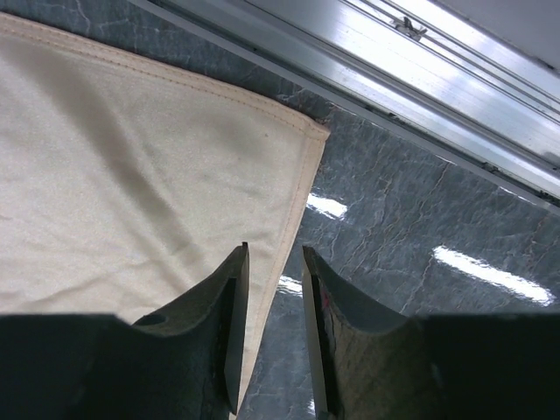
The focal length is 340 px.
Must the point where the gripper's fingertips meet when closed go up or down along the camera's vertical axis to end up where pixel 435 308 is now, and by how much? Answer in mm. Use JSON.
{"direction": "down", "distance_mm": 41}

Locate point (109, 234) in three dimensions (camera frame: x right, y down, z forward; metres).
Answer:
(-0.098, 0.013, 0.197)

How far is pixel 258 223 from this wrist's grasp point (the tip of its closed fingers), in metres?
0.042

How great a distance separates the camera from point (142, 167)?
17.2 centimetres

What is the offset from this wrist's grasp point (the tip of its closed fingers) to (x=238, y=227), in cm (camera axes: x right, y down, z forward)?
(-2.0, -1.1, 4.0)

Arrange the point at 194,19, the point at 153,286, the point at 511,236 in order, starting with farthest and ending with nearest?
the point at 153,286 > the point at 511,236 > the point at 194,19

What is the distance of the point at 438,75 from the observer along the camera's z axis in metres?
0.166

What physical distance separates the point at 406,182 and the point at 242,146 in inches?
3.21

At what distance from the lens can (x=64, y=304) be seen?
0.235m

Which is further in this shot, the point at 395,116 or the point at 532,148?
the point at 532,148

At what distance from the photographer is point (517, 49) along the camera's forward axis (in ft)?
0.532

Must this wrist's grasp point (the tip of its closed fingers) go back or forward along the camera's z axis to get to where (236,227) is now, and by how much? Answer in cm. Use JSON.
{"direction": "forward", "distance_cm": 4.1}

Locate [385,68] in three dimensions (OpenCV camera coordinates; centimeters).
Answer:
(5.2, -6.8, 16.4)

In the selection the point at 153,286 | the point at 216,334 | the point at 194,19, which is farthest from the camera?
the point at 153,286

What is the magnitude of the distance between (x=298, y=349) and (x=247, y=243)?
0.105 metres

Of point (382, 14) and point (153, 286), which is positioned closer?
point (382, 14)

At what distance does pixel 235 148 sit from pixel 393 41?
0.089 m

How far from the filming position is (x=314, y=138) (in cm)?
15.8

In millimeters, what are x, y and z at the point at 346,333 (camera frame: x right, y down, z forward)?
(13, 23, 64)

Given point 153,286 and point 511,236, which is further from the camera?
point 153,286

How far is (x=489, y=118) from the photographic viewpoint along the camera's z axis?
17.8 centimetres

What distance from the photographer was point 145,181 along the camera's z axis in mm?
176

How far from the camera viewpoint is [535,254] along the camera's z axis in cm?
18.7

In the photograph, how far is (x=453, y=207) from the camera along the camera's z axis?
17.4cm

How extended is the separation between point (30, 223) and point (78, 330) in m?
0.205

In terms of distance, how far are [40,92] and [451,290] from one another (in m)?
0.242

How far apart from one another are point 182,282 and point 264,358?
92 millimetres
